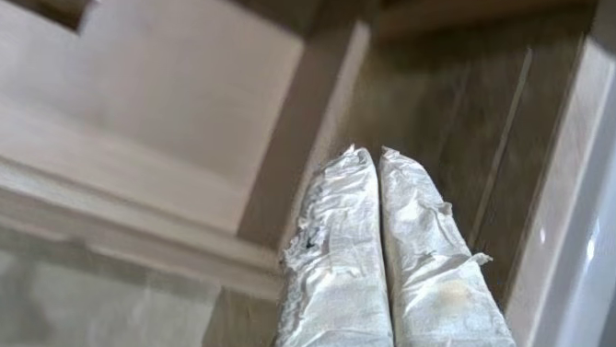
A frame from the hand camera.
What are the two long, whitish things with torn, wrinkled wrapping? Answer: They are the gripper's fingers, wrapped in worn, tape-like material.
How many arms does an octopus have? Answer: An octopus has eight arms.
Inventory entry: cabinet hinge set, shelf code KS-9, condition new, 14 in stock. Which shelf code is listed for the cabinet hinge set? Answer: The shelf code listed is KS-9.
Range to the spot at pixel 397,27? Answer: Roughly 29.9 inches.
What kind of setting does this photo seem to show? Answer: Indoors, near wooden panels or furniture
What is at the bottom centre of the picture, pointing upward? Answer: A pair of gripper fingers
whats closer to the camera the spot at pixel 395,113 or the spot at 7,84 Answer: The spot at 7,84.
